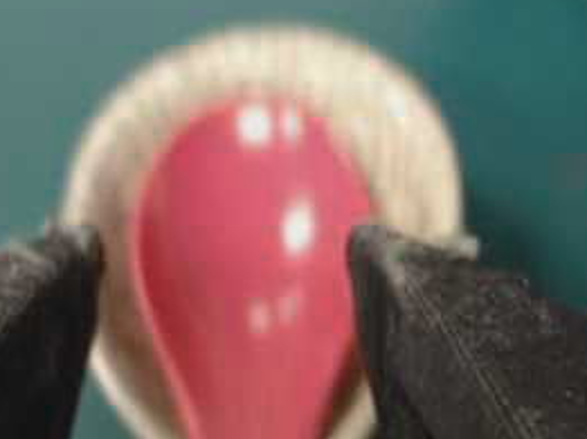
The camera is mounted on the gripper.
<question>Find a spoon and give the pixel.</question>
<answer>(241, 257)</answer>
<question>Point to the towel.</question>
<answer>no towel in this image</answer>
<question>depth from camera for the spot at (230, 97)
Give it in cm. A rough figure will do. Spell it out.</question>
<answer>twenty-four centimetres</answer>
